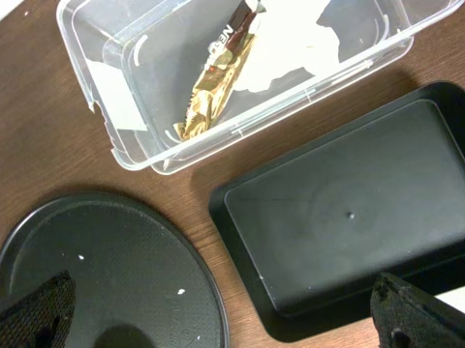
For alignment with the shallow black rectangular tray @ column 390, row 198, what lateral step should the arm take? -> Right by 180mm.
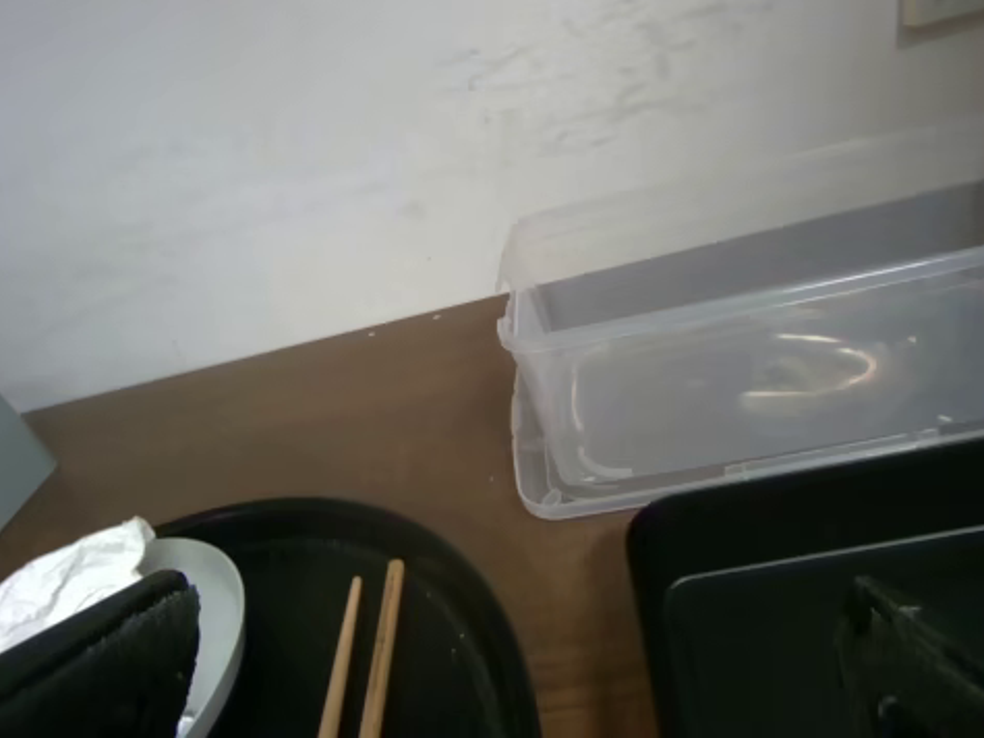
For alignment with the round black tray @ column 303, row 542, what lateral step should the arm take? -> Left by 120mm.
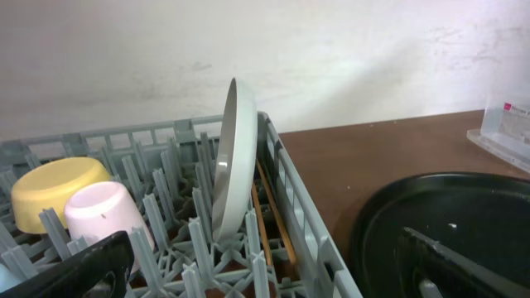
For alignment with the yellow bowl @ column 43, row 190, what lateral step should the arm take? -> Left by 258mm.
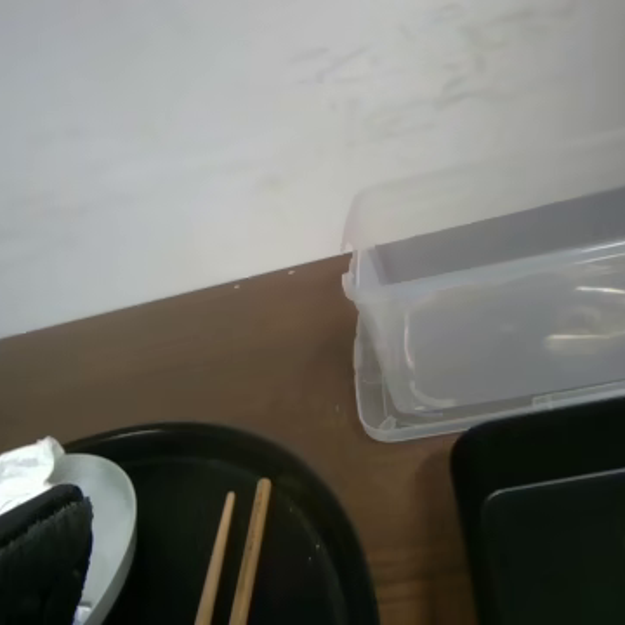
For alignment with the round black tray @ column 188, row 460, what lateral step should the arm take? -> Left by 113mm.
